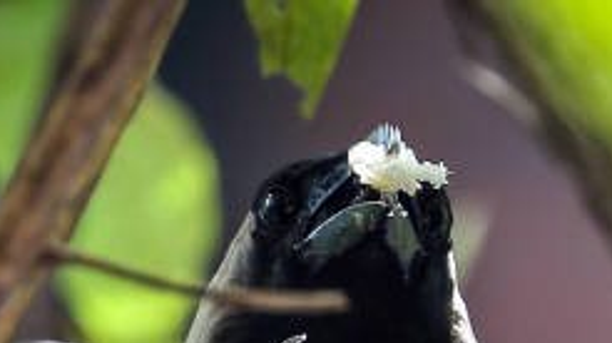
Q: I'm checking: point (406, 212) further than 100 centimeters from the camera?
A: nope
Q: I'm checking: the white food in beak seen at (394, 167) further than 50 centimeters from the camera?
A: yep
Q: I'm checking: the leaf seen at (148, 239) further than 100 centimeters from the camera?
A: nope
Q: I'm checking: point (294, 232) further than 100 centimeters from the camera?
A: nope
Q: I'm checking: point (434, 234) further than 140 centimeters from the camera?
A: nope
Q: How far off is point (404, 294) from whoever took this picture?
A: 70.5 centimeters
